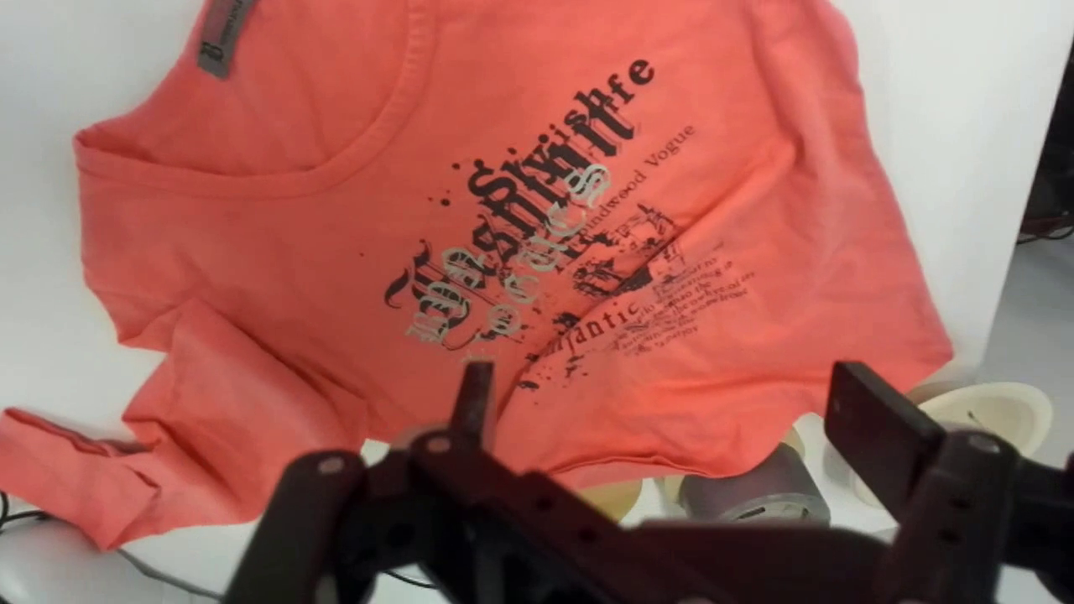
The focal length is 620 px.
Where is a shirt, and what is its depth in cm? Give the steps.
Pixel: (251, 242)
Edges: (85, 277), (912, 247)
Apparent size = √((912 − 85)² + (277 − 247)²) = 828 px
Physical size ≈ 49.3 cm
Depth = focal length × physical size ÷ apparent size = 620 × 49.3 ÷ 828 = 36.9 cm
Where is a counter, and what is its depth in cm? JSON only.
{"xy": [49, 75], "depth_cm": 28.4}
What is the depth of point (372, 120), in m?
0.314
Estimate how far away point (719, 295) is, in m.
0.413
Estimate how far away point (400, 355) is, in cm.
40.7
